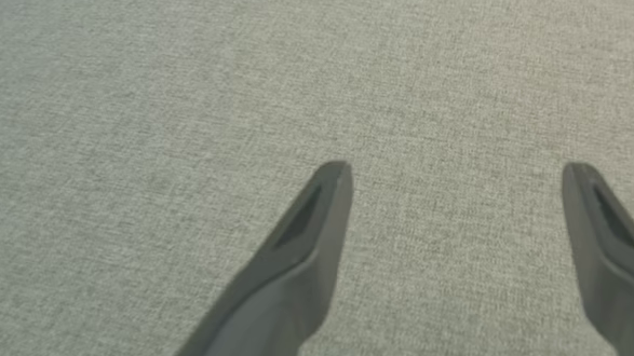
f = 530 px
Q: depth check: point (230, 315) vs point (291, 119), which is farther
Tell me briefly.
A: Looking at point (230, 315) and point (291, 119), the one further back is point (291, 119).
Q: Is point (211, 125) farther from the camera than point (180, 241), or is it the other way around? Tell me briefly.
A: Between point (211, 125) and point (180, 241), the more distant from the lens is point (211, 125).
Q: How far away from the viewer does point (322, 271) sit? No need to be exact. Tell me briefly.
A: Looking through the camera, point (322, 271) is about 90 mm away.
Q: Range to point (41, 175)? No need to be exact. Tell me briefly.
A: Relative to the camera, point (41, 175) sits at a depth of 199 mm.
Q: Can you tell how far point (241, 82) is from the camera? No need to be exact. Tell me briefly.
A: Point (241, 82) has a depth from the camera of 218 mm.
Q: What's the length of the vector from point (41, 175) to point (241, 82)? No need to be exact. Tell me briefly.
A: A straight line from point (41, 175) to point (241, 82) would be 73 mm long.
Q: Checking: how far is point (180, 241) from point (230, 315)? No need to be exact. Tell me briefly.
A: The distance from point (180, 241) to point (230, 315) is 100 mm.
